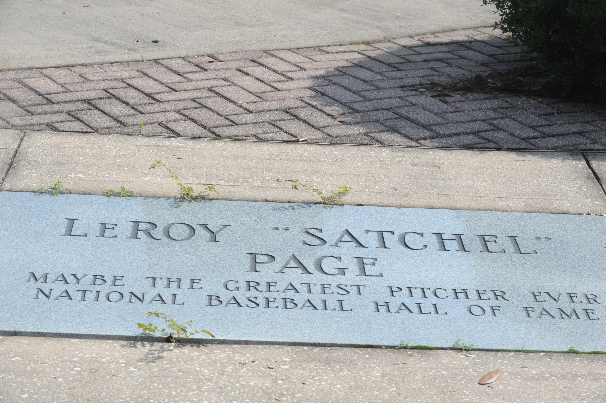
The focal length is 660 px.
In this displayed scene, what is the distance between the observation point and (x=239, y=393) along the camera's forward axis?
1945mm

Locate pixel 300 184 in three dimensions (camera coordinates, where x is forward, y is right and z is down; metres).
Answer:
(3.13, -0.01, -0.08)

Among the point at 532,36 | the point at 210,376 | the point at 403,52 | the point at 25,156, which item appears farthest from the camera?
the point at 403,52

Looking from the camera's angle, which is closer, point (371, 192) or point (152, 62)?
point (371, 192)

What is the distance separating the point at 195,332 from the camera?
2.16 m

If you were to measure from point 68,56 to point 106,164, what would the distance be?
184 centimetres

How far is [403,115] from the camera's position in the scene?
13.1 feet

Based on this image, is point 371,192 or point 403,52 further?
point 403,52

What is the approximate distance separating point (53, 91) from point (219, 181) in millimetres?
1575

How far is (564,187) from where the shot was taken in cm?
324

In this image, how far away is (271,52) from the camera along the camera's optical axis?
5.02 m

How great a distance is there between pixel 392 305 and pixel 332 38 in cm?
346

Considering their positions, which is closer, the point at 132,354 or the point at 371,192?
the point at 132,354

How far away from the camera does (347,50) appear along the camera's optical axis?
16.8 ft

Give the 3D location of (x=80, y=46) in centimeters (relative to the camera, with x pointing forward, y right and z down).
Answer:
(491, -166, -116)

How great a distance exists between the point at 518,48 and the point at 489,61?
17.1 inches

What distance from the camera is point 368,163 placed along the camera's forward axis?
3406 mm

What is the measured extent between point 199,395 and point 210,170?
151cm

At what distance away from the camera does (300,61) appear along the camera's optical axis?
15.9ft

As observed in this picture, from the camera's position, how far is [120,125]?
367cm

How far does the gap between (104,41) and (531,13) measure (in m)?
3.10

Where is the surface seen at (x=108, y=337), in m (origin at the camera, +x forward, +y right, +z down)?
(2.14, -0.63, 0.44)

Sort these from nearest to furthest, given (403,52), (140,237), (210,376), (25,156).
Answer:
(210,376)
(140,237)
(25,156)
(403,52)
